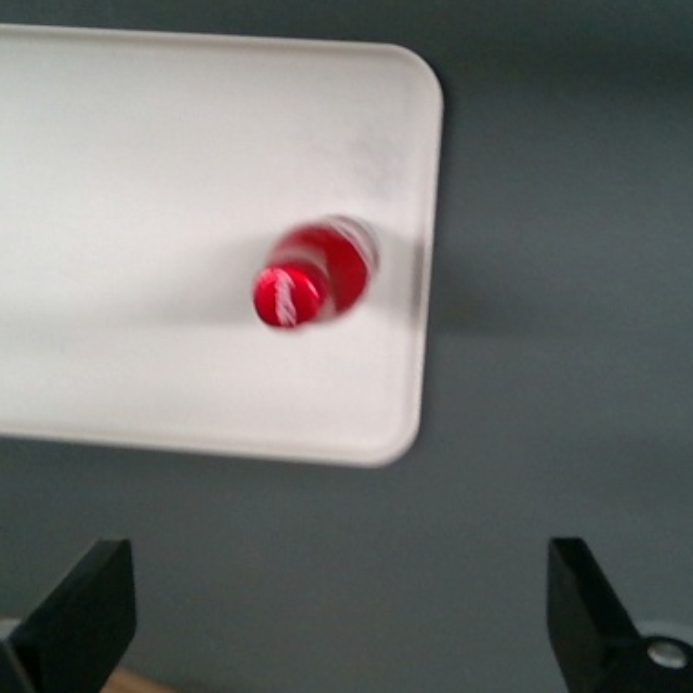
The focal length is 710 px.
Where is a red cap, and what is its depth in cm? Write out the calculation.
Location: (289, 290)
Edge pixels: (254, 295), (327, 295)
Size in pixels = 327 − 254 = 73 px
Real size ≈ 2.9 cm
Distance from the camera = focal length × real size ÷ size in pixels = 710 × 2.9 ÷ 73 = 28.2 cm
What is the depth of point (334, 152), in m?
0.440
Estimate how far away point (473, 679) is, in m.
0.499
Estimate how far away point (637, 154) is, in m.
0.433
